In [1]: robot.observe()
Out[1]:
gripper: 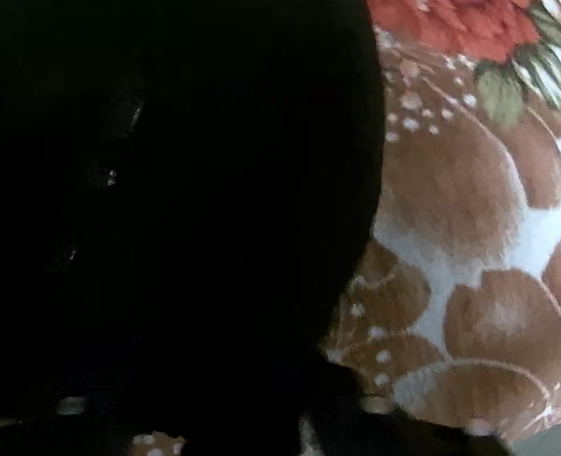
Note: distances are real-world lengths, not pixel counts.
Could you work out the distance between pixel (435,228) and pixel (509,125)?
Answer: Around 6.9 cm
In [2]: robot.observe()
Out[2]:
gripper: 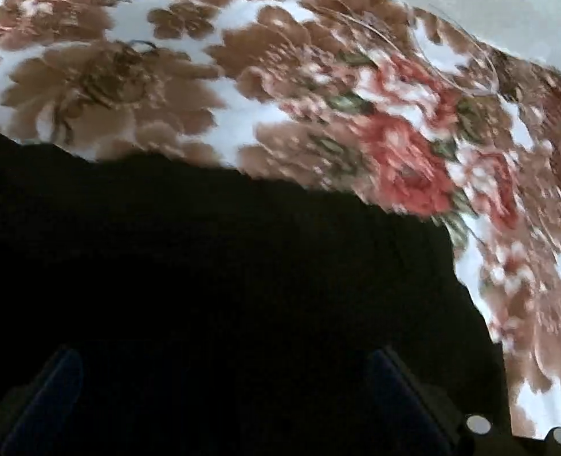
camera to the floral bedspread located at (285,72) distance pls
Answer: Around 36.6 cm
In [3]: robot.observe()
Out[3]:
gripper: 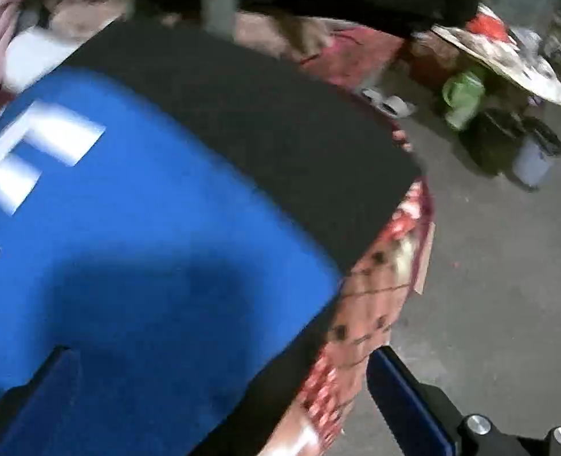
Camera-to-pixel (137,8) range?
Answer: Around 53.2 cm
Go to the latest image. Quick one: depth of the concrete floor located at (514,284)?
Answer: Around 112.8 cm
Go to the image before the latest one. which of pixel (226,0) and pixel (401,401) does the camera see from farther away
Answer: Pixel (226,0)
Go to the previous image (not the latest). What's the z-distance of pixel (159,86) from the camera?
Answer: Around 29.6 cm
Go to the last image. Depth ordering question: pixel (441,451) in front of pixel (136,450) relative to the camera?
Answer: Yes
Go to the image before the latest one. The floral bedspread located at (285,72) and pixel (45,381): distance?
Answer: Around 37.0 cm
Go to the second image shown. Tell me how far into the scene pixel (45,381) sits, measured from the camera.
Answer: Around 7.6 cm
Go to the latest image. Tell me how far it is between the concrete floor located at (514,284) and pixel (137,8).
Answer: Around 144.4 cm
